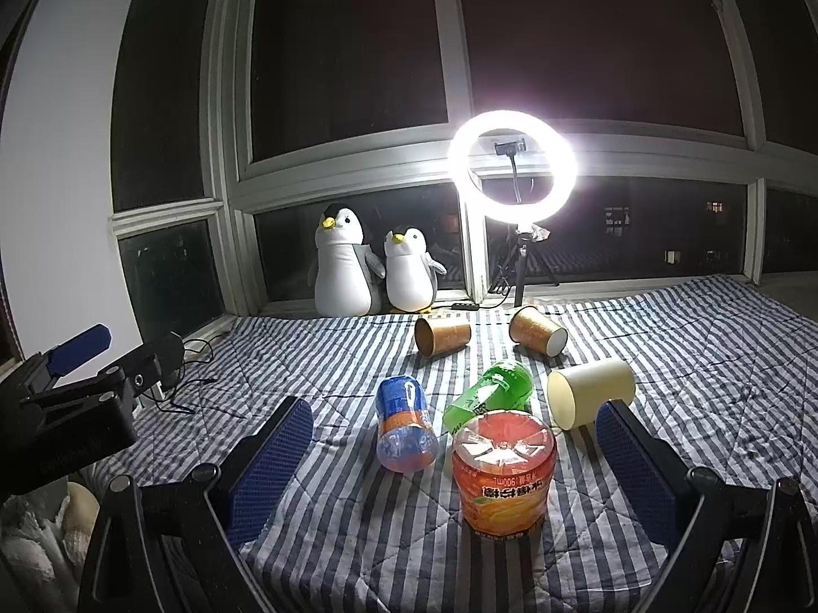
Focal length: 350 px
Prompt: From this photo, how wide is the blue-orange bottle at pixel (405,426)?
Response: 0.058 m

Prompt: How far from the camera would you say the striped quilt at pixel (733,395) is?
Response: 0.371 m

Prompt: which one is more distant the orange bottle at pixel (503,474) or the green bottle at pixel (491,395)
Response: the green bottle

